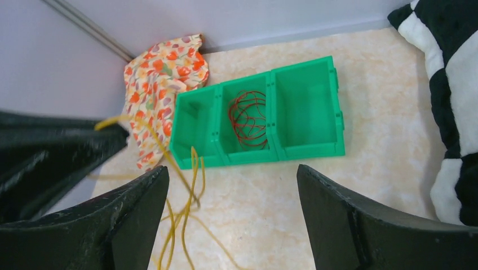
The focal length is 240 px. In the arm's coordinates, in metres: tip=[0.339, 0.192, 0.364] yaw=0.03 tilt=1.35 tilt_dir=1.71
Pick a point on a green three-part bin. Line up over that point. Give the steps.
Green three-part bin: pixel (299, 85)
Spot straight below the gripper: (321, 226)
Gap right in the image ≈ 0.000 m
Gap up in the image ≈ 0.284 m
Image right, in the arm's axes = (cos(yaw), sin(yaw)) = (cos(0.03), sin(0.03)) = (1.000, 0.030)
Image up, in the arm's axes = (-sin(yaw), cos(yaw)) = (-0.030, 1.000)
Move = gap right · image right + gap up · image up = 0.000 · (1.000, 0.030) + 0.284 · (-0.030, 1.000) = (-0.009, 0.284) m
Target = tip + move = (0.339, 0.192) + (-0.009, 0.284) = (0.330, 0.476) m
Length of the move = √((-0.009)² + 0.284²) = 0.284 m
Lined up already (within 0.02 m)? 0.284 ≥ 0.02, so no
